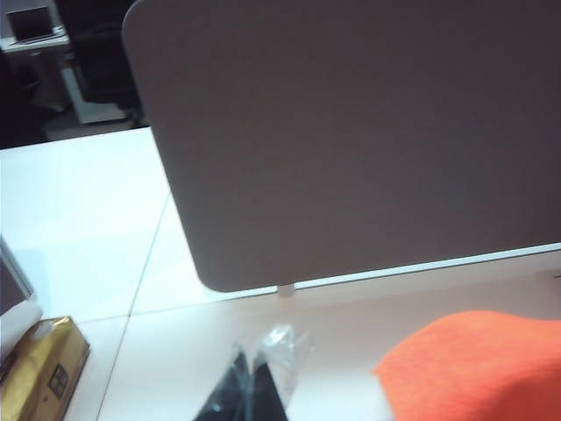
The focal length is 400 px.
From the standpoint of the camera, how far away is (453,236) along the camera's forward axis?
1.556ft

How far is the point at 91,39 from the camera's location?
2.528 metres

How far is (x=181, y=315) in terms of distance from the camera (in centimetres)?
49.9

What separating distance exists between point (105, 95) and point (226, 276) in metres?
2.667

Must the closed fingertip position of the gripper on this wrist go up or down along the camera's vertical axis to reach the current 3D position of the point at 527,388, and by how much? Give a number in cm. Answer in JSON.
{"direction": "down", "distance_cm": 2.9}

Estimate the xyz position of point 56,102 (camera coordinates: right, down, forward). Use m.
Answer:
(-1.811, -0.856, 3.130)

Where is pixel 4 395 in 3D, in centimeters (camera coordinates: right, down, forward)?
(-25.5, 16.6, 35.6)

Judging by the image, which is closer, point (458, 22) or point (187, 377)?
point (458, 22)

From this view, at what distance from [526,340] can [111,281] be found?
542mm

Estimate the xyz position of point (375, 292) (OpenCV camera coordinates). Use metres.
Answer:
(0.108, 0.100, 0.492)

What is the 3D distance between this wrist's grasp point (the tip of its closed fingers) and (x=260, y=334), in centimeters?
37.9

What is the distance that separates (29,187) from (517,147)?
93.4 cm

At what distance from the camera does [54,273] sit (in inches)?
23.93

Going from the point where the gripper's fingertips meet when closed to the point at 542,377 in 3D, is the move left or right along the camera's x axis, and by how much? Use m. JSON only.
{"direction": "right", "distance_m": 0.105}

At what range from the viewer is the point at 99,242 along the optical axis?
0.661m

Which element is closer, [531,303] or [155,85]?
[155,85]

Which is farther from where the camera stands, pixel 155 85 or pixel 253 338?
pixel 253 338

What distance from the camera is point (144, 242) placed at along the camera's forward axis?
64.5 centimetres

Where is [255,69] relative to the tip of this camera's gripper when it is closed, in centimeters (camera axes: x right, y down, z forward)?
(-1.9, -16.1, 25.1)

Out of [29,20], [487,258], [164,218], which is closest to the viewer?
[487,258]

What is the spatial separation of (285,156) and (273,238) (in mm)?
102

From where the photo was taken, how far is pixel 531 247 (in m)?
0.519

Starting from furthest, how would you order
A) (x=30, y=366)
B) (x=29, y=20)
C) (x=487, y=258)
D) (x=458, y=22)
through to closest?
(x=29, y=20) → (x=487, y=258) → (x=30, y=366) → (x=458, y=22)

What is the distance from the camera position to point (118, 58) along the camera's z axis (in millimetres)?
2620

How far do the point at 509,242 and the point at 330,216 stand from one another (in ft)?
0.755

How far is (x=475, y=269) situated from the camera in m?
0.503

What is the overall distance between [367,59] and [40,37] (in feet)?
11.716
